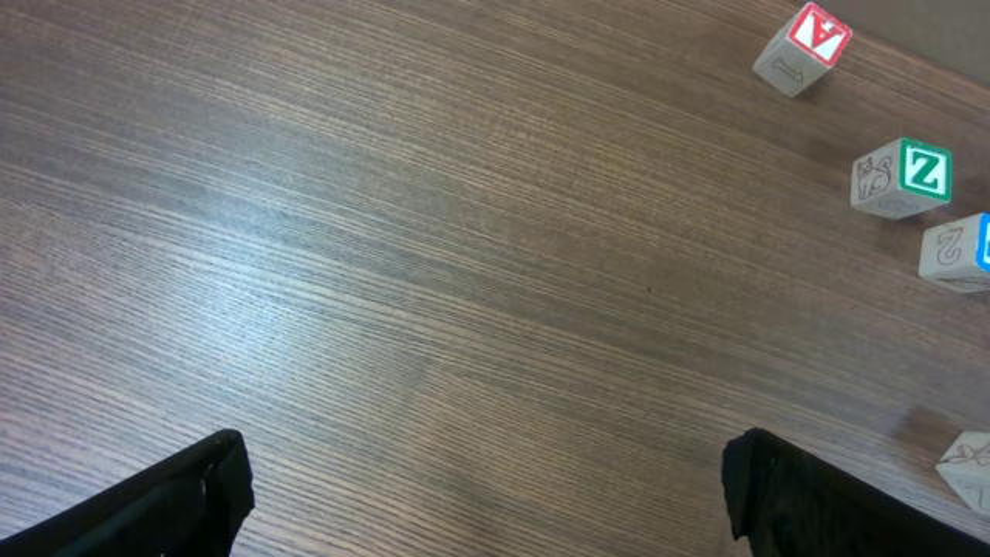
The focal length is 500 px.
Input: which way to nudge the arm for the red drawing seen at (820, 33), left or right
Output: Right, as far as I can tell.
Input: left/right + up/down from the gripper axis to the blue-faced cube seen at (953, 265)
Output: The gripper should go 23.8 centimeters right and 3.5 centimeters down.
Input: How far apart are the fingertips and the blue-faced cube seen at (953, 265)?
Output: Something like 29.3 centimeters.
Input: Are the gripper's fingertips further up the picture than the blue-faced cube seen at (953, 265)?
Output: No.
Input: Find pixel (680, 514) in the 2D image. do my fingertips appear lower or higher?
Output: The fingertips are higher in the 2D image.
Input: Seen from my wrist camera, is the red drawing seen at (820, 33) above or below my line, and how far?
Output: Offset is 7.4 centimeters up.
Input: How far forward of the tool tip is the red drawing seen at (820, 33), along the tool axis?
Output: 22.6 centimeters from the fingertips.
